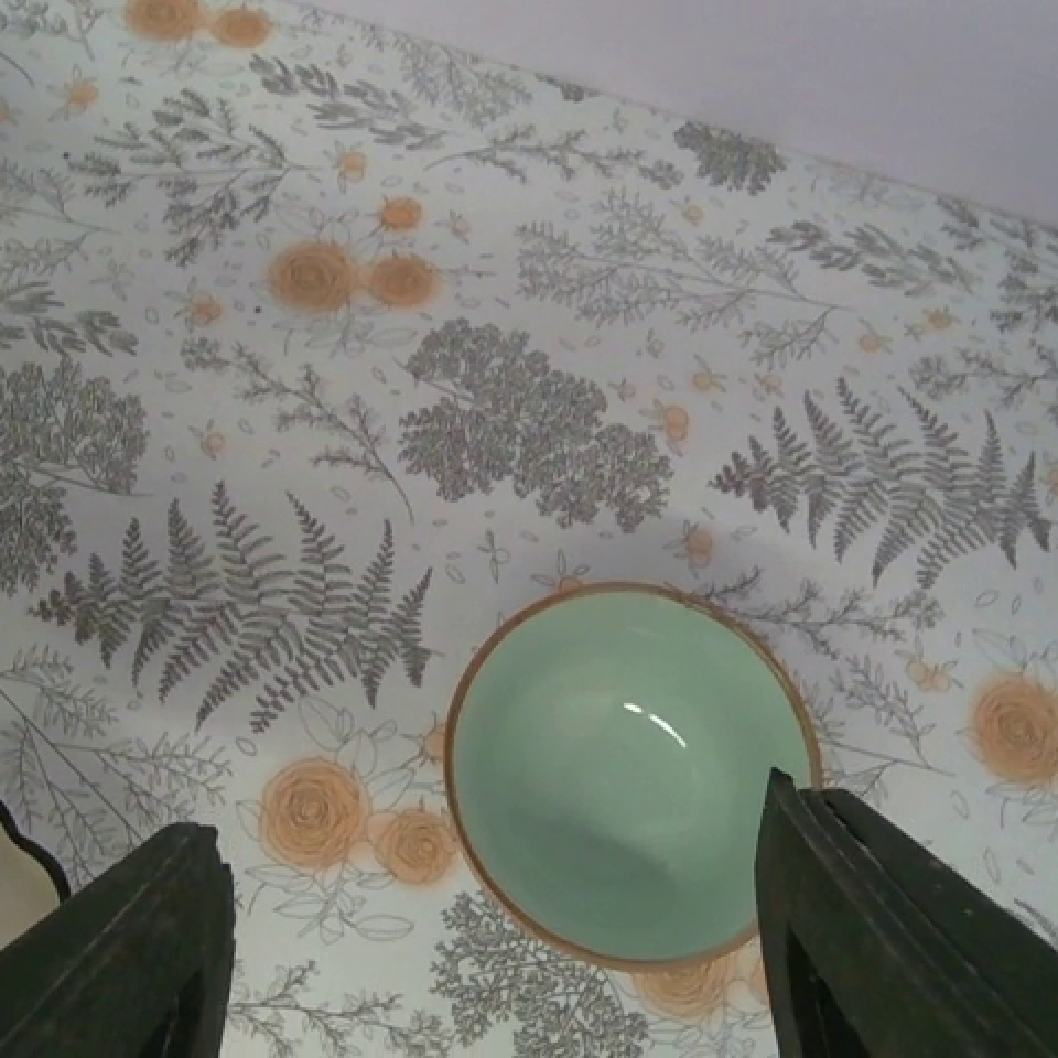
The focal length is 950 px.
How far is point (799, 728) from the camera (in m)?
0.31
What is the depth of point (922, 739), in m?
0.39
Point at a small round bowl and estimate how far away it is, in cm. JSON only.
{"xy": [627, 717], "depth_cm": 34.1}
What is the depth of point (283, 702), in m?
0.37
